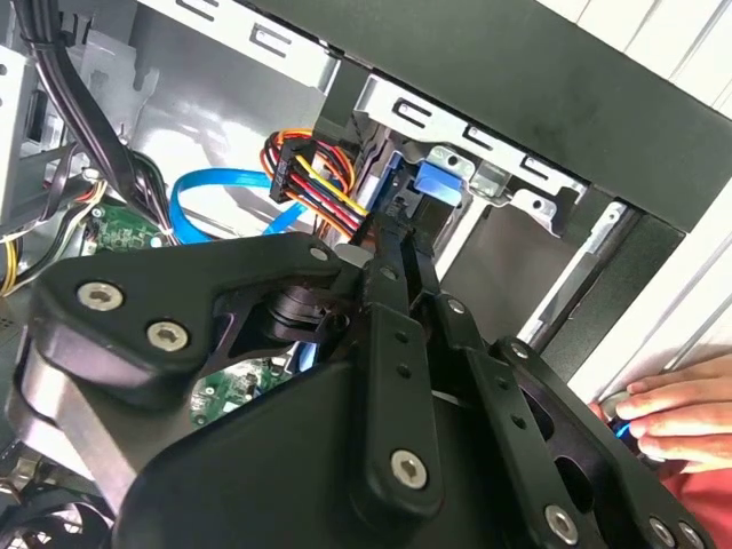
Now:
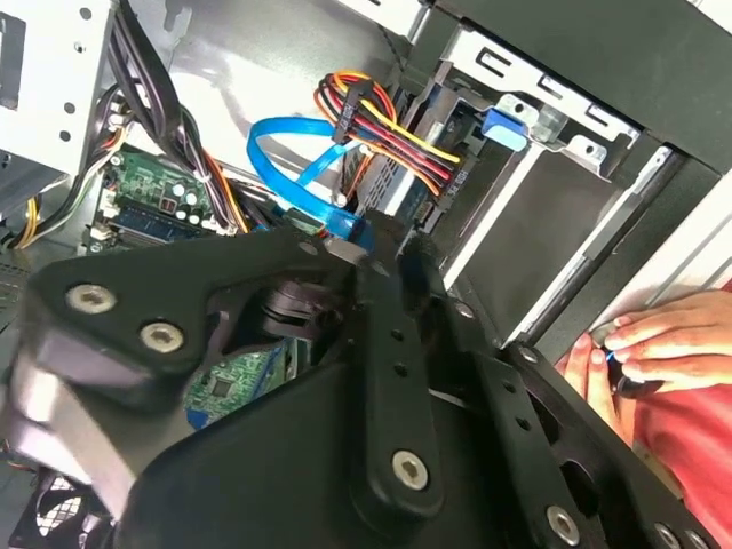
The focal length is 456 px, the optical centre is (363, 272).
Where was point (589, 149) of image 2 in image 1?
[536, 204]
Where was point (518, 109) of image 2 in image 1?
[452, 161]
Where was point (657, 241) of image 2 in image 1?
[619, 306]
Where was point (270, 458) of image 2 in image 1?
on the gripper
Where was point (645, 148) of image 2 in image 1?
[594, 203]
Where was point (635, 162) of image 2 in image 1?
[585, 219]
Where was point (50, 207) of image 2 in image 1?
[34, 256]
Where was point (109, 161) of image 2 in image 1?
[90, 213]
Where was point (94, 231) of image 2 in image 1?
hidden
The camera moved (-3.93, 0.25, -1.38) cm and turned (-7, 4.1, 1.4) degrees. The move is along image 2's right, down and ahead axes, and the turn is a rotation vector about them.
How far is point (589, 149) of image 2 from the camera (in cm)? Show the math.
In image 1: (536, 204)
Lens distortion: small
With the camera's turn undone = (536, 204) rotated by (7, -4.1, -1.4) degrees = (501, 144)
Shift in x = 501 - 589 = -88 px
Pixels from centre = 501 - 363 = 138 px
Depth = (focal length · move right - pixels from centre · move ahead) / shift = (456 · (-3.93) - 138 · (-1.38)) / (-88) = (-1792.08 - (-190.44)) / (-88) = -1601.64 / (-88) = 18.2 cm
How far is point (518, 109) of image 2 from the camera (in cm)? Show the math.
In image 1: (452, 161)
Lens distortion: small
With the camera's turn undone = (452, 161) rotated by (7, -4.1, -1.4) degrees = (418, 100)
Shift in x = 418 - 518 = -100 px
Pixels from centre = 418 - 363 = 55 px
Depth = (focal length · move right - pixels from centre · move ahead) / shift = (456 · (-3.93) - 55 · (-1.38)) / (-100) = (-1792.08 - (-75.9)) / (-100) = -1716.18 / (-100) = 17.2 cm
